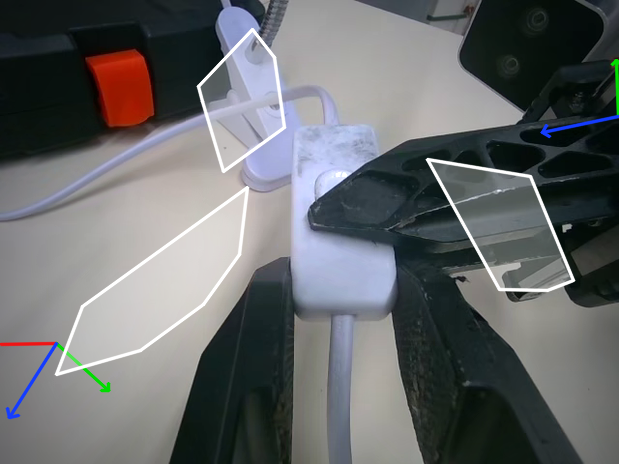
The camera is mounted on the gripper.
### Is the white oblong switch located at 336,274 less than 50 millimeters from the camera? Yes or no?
No.

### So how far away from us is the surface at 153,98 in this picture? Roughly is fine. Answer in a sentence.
The surface at 153,98 appears at a camera distance of 239 millimeters.

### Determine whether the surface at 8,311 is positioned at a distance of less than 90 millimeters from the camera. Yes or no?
No.

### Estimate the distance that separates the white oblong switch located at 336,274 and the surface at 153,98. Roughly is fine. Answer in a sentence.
The estimated distance from the surface at 153,98 to the white oblong switch located at 336,274 is 210 millimeters.

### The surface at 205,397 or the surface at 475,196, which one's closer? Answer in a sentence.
Comparing the surface at 475,196 with the surface at 205,397, the nearer to the camera is the surface at 205,397.

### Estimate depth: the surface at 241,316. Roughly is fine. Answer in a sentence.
Seen from the camera, the surface at 241,316 lies at a depth of 71 millimeters.

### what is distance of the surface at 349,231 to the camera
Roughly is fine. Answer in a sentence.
In this image, the depth of the surface at 349,231 is roughly 86 millimeters.

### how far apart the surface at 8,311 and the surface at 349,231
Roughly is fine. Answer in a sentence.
The straight-line distance between the surface at 8,311 and the surface at 349,231 is 165 millimeters.

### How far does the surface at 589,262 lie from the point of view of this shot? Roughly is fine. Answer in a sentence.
In this image, the depth of the surface at 589,262 is roughly 97 millimeters.

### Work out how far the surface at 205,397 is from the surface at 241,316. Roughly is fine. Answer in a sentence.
The surface at 205,397 and the surface at 241,316 sit about 16 millimeters from each other.

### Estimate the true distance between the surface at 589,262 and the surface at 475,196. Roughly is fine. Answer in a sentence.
The distance separating the surface at 589,262 and the surface at 475,196 is roughly 43 millimeters.

